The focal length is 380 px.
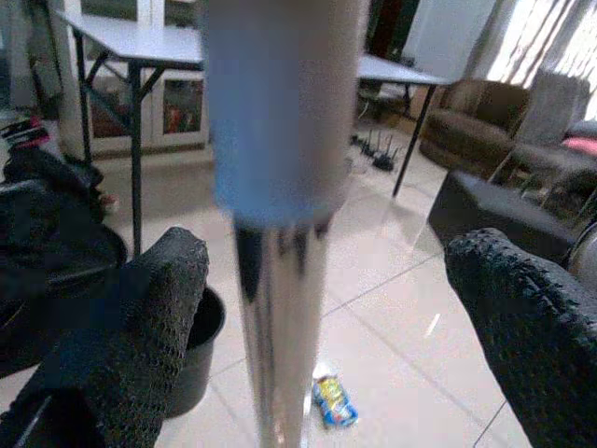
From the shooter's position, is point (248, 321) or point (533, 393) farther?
point (248, 321)

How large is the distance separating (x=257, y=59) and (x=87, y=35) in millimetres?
1252

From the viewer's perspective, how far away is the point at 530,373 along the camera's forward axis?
0.231 ft

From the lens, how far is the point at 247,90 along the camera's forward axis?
0.246 ft

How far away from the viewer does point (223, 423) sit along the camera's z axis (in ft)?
2.971

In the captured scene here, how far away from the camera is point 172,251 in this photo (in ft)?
0.276

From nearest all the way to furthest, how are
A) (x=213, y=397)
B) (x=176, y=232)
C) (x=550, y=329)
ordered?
(x=550, y=329)
(x=176, y=232)
(x=213, y=397)

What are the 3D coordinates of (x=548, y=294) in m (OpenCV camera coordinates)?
(0.044, 0.012, 0.067)

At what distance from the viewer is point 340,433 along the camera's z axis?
928 mm

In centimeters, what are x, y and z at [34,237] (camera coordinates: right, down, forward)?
(-66.3, 3.1, 95.3)

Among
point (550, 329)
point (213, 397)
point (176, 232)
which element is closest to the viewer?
point (550, 329)

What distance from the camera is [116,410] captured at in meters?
0.060

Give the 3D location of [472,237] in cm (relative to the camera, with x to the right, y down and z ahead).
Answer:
(4.4, 0.3, 9.6)

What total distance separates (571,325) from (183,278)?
72 millimetres

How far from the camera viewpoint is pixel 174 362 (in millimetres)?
77

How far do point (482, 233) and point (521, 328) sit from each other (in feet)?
0.094

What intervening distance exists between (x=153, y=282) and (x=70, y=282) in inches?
40.51

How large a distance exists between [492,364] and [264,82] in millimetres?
79

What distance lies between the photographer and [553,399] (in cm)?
6.5

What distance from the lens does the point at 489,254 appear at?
3.34 inches

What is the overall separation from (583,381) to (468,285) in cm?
3.0

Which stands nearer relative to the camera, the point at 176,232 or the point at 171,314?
the point at 171,314

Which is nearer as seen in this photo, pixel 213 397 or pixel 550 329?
pixel 550 329
